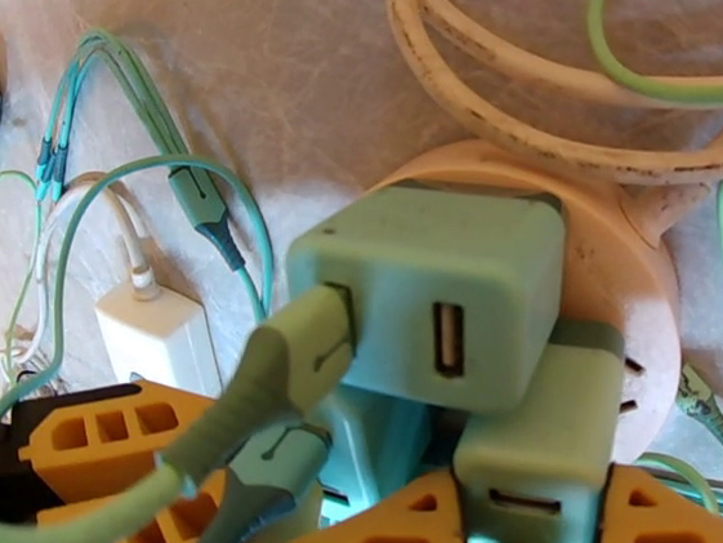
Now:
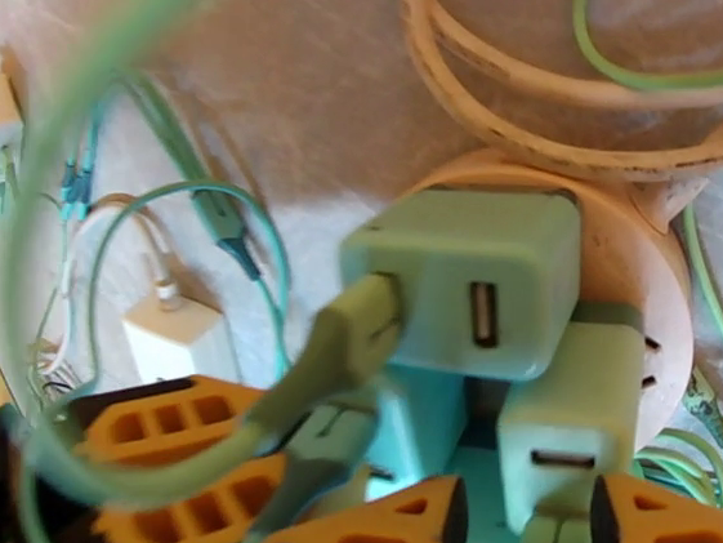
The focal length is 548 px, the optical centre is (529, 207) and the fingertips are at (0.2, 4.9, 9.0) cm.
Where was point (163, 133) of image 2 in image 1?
[142, 105]
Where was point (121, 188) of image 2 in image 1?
[97, 166]
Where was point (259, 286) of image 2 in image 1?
[242, 276]
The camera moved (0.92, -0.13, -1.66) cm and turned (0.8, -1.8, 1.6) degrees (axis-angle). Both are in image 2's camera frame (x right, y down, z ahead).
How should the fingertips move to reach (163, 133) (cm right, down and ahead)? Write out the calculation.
Same point in image 1: (142, 105)
Lens distortion: small
With the camera's turn undone = (142, 105) rotated by (-0.8, 1.8, -1.6) degrees = (166, 125)
Disparity in y = 125 - 133 = -8 px, too small to triangulate
Estimated depth: about 16.9 cm
Right of the camera: about -14.0 cm
Down from the camera: about -2.8 cm
From the fingertips = (right, down, depth) - fingertips = (-14.0, -2.8, 16.9) - (0.2, 4.9, 9.0) = (-14.2, -7.7, 7.9) cm
Is that point where the fingertips would close? no
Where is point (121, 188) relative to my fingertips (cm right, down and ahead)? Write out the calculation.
Same point in image 1: (97, 166)
Lens distortion: small
With the camera's turn undone = (97, 166) rotated by (-0.8, 1.8, -1.6) degrees = (124, 186)
Disparity in x = 124 - 121 = 3 px, too small to triangulate
Estimated depth: about 20.0 cm
Right of the camera: about -19.4 cm
Down from the camera: about -0.9 cm
From the fingertips = (right, down, depth) - fingertips = (-19.4, -0.9, 20.0) - (0.2, 4.9, 9.0) = (-19.6, -5.8, 11.0) cm
Is that point where the fingertips would close? no
